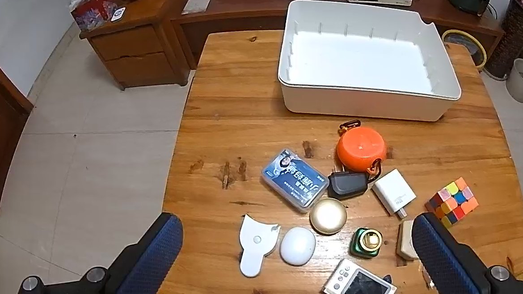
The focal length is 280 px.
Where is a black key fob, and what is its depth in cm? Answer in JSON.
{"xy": [347, 185], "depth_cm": 39.0}
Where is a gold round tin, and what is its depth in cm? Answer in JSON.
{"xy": [328, 216], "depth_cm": 37.5}
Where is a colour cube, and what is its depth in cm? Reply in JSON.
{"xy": [452, 200], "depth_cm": 33.9}
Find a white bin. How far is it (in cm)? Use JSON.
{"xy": [367, 61], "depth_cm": 54.3}
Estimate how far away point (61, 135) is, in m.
1.225
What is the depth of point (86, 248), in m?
0.912
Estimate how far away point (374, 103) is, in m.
0.433
